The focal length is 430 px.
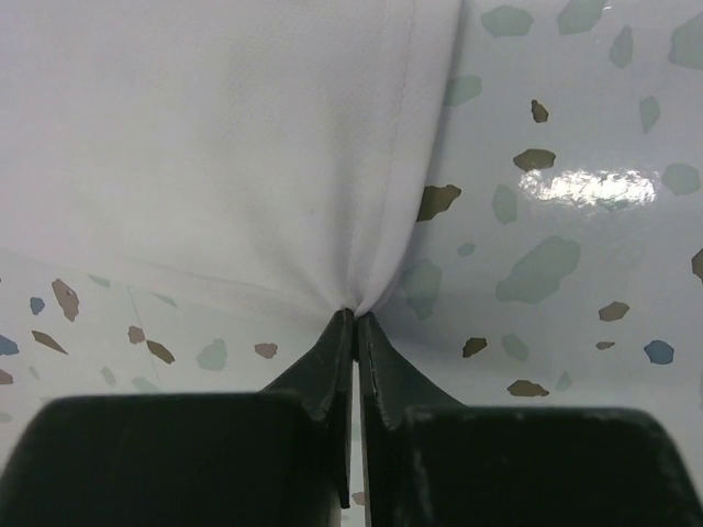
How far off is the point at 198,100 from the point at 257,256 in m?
0.052

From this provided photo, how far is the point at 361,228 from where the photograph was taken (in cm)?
13.7

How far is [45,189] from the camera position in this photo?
0.159 metres

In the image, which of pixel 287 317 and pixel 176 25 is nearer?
pixel 176 25

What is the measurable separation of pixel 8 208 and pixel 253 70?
0.121 m

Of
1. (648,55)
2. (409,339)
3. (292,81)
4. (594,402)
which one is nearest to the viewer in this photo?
(594,402)

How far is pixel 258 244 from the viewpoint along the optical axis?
147 millimetres

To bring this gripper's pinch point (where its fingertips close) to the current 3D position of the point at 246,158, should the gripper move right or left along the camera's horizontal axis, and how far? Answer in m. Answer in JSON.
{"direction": "left", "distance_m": 0.034}

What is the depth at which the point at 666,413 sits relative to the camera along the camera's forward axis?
0.142m

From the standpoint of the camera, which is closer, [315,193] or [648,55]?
[648,55]

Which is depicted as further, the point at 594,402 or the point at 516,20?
the point at 516,20

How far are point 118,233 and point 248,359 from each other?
0.069m

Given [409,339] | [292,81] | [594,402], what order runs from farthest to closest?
[409,339], [292,81], [594,402]

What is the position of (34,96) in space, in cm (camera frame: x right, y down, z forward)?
(-10.9, -5.8, 14.2)

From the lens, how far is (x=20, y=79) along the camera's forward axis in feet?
0.462

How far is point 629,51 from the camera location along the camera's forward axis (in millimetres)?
101

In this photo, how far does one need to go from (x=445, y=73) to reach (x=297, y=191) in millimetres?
55

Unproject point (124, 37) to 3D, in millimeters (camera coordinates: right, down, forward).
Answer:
(-70, -69, 127)

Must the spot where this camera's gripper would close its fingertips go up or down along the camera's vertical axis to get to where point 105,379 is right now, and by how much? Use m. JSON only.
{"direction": "down", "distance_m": 0.034}

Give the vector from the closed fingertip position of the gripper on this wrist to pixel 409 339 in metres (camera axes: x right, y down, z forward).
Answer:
(0.019, 0.007, 0.003)

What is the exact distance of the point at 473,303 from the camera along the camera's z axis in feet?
0.459

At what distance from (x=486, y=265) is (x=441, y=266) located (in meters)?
0.014

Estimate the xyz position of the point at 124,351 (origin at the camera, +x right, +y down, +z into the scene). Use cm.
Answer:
(-10.5, 3.6, 19.0)

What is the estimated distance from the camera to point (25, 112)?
0.146 meters

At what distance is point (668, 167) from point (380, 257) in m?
0.081

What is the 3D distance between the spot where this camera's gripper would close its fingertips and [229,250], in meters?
0.051

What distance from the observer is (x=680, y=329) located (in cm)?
12.8
